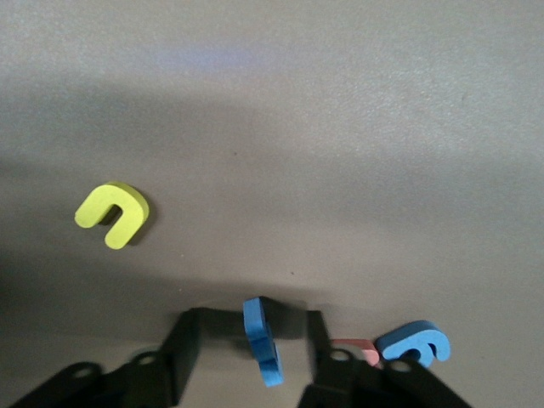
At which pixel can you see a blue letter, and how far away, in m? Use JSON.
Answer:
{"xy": [262, 338], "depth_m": 0.138}

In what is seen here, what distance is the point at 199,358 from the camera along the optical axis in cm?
16.5

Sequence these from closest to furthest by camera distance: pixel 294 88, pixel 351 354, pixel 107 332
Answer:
pixel 351 354 → pixel 294 88 → pixel 107 332

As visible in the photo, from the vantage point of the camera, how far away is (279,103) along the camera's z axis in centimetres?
13.5

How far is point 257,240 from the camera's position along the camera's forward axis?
0.150 metres

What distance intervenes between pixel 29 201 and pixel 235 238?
0.088m

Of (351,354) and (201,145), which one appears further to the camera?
(201,145)

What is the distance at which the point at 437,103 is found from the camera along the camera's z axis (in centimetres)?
14.0

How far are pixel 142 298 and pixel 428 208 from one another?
140mm

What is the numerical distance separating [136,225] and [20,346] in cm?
8.8

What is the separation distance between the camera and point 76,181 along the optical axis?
13.7 cm

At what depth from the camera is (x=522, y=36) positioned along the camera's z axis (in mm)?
135

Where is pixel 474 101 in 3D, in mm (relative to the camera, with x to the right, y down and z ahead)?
(87, -45, 141)

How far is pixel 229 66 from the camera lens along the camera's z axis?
0.427ft

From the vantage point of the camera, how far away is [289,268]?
15.5cm

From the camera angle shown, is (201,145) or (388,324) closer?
(201,145)

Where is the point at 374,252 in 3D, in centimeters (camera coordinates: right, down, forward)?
(4.8, 2.3, 15.6)

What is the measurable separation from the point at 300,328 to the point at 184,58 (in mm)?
134
